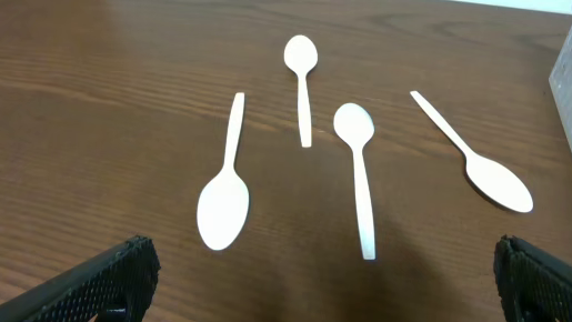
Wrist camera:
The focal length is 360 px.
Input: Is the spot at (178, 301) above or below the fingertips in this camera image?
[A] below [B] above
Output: A
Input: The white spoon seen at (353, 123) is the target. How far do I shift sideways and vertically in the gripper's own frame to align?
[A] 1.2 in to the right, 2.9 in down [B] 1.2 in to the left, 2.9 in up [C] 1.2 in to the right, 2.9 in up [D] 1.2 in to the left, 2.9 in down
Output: A
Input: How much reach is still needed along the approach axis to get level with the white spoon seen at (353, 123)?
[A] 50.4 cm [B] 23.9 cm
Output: B
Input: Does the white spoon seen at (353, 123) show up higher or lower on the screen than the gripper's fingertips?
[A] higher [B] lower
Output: A
